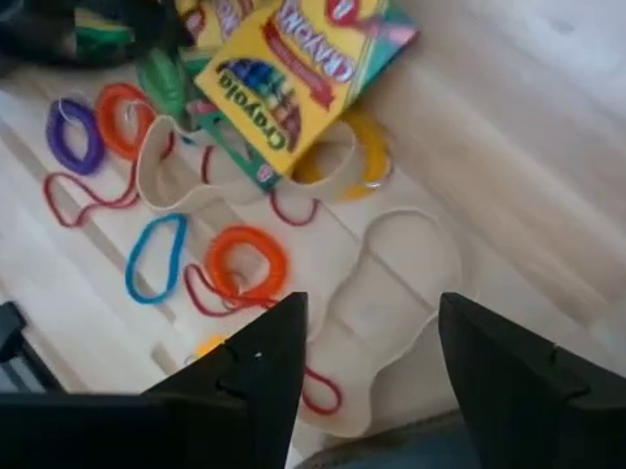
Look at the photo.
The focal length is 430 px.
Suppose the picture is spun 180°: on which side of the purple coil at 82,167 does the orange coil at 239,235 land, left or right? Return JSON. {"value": "left"}
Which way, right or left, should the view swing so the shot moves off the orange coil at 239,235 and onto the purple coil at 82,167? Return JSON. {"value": "left"}
